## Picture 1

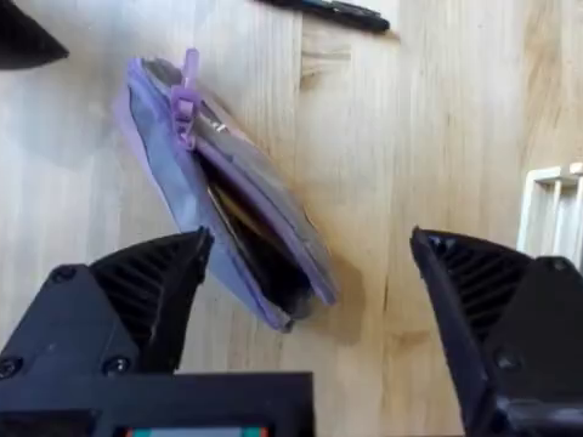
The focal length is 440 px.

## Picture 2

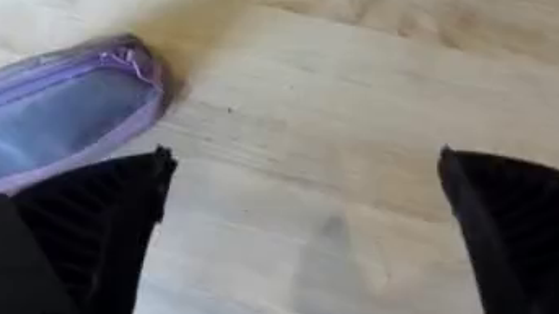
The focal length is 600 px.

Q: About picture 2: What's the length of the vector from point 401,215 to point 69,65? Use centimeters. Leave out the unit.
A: 26.6
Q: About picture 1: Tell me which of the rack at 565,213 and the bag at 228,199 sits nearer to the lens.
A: bag
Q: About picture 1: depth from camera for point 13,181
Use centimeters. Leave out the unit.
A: 34.1
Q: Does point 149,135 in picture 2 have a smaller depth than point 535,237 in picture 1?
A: no
